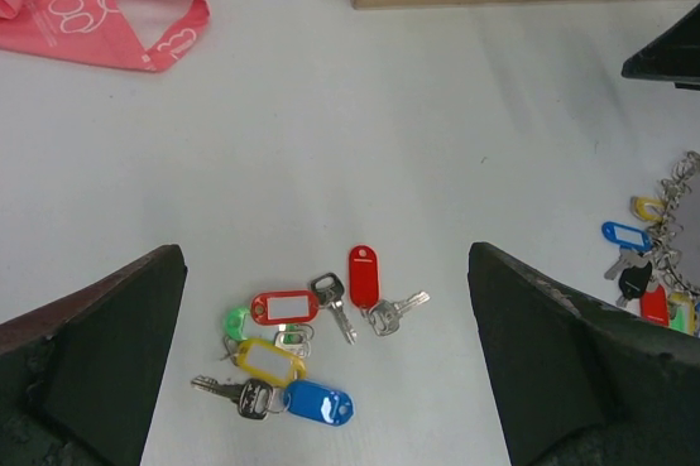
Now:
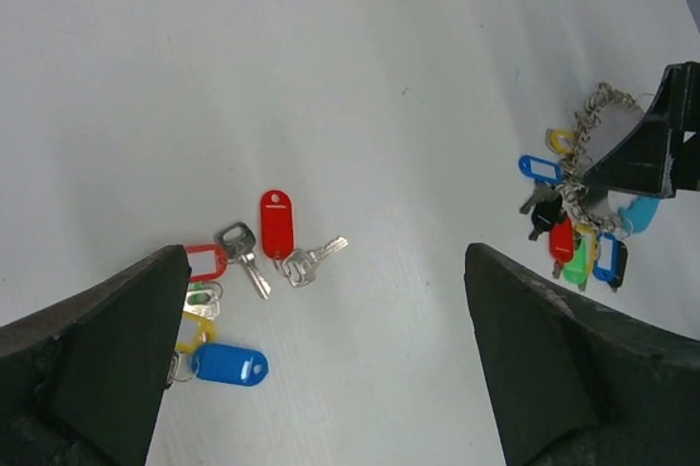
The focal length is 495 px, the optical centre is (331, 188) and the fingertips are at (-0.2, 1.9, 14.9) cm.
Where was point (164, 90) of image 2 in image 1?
[269, 159]
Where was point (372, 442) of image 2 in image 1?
out of view
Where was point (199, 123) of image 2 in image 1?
[297, 186]
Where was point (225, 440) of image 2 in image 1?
out of view
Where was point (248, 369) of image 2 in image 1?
[334, 409]
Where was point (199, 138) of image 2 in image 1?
[297, 199]
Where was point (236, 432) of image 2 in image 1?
out of view
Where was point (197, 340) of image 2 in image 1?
[290, 376]
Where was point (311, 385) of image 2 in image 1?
[393, 432]
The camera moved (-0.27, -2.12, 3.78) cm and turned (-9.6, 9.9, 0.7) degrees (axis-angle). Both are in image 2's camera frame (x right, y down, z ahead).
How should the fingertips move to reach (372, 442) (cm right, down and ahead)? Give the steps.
Match in image 1: out of view, so can't triangulate
Depth by eye ≈ 32.8 cm
Right of the camera ≈ 2.7 cm
Down from the camera ≈ 17.0 cm
From the fingertips = (right, down, depth) - fingertips = (2.7, 17.0, 32.8) - (-0.2, 1.9, 14.9) = (2.9, 15.1, 17.9) cm
If I closed now, would that point be between the fingertips? no
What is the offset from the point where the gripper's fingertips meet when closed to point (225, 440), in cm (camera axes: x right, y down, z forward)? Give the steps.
Match in image 1: out of view, so can't triangulate
Depth by eye ≈ 29.2 cm
Right of the camera = (x - centre x) * depth / focal length = (225 - 331) * 29.2 / 495 = -6.3 cm
Down from the camera = (y - centre y) * depth / focal length = (440 - 188) * 29.2 / 495 = 14.9 cm
From the fingertips = (right, down, depth) - fingertips = (-6.3, 14.9, 29.2) - (-0.2, 1.9, 14.9) = (-6.1, 13.0, 14.3) cm
If I closed now, would that point be between the fingertips? no
